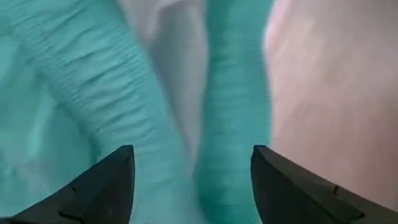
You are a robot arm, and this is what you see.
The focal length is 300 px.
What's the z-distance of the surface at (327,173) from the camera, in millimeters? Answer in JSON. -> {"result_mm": 266}
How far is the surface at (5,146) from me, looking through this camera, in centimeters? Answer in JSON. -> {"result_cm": 15.0}
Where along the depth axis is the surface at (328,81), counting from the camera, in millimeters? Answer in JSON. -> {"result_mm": 283}
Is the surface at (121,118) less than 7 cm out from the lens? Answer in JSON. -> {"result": false}
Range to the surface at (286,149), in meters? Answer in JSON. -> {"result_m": 0.258}
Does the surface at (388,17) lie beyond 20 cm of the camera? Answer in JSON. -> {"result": true}
